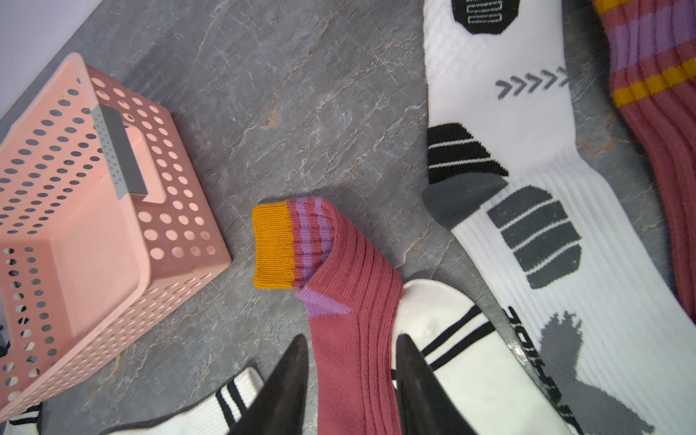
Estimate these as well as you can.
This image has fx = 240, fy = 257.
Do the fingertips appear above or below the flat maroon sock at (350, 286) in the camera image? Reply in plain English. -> In the camera image, the fingertips are below the flat maroon sock at (350, 286).
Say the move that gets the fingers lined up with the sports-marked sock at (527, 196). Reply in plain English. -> Move the gripper 110mm to the right and 27mm up.
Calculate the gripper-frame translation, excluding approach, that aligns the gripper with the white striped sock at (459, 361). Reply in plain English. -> 77mm to the right and 78mm down in the end effector's frame.
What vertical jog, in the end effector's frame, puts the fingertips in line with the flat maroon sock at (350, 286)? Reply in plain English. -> For the arm to point straight at the flat maroon sock at (350, 286), its up/down shift in the tool frame is 37mm down.
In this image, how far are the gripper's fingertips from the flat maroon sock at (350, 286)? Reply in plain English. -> That's about 83mm.
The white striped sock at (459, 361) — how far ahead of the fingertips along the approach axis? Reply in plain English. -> Roughly 48mm.
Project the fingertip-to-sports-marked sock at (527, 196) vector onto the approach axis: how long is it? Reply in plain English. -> Still 79mm.
